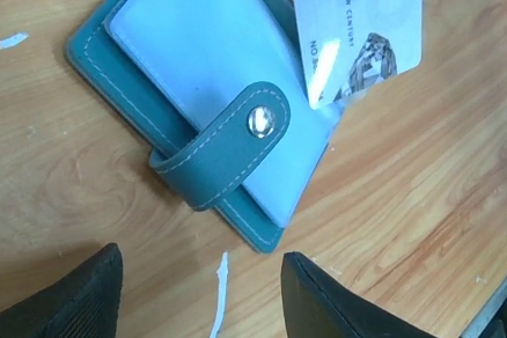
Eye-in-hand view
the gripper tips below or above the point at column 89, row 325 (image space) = above
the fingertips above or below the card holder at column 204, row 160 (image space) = below
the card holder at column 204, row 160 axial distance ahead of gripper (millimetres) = 24
